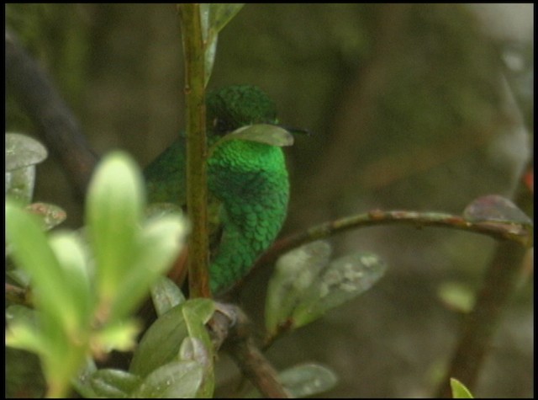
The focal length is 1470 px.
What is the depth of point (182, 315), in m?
0.329
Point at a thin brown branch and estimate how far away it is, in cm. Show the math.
Location: (195, 150)
Edges: (190, 3), (200, 296)
Apparent span = sqrt((200 - 190)**2 + (296 - 3)**2) = 293 px
True span ~ 6.5 cm
Depth = focal length * true span / apparent span = 1470 * 6.5 / 293 = 32.6 cm
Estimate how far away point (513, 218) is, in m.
0.377
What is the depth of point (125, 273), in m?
0.231
